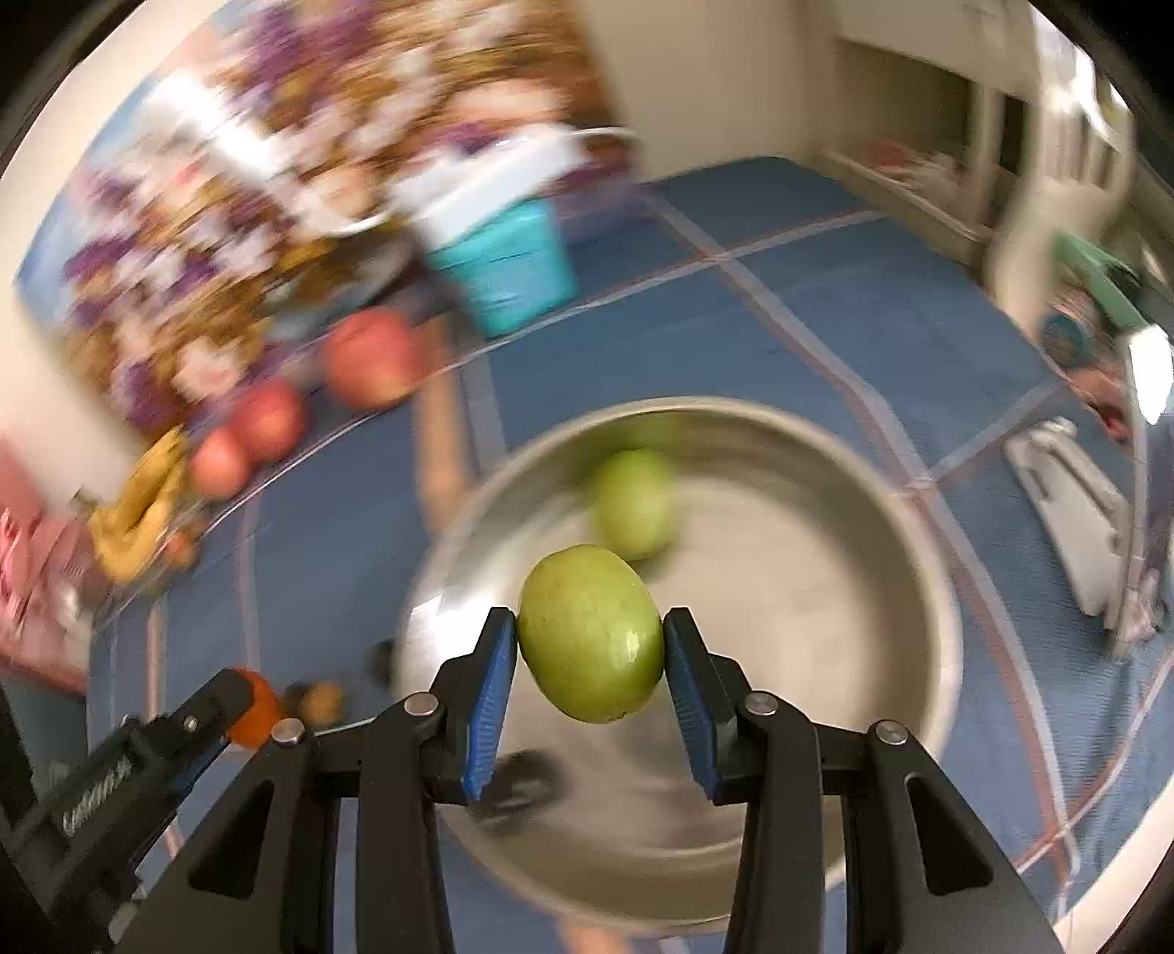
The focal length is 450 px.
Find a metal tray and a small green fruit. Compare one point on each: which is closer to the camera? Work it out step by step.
Metal tray: at (805, 571), depth: about 18.6 cm
Small green fruit: at (588, 621), depth: about 10.7 cm
Comparison: 10.7 < 18.6
Closer to the camera: small green fruit
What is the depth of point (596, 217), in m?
0.33
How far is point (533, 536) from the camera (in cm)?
22.7
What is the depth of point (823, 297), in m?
0.25
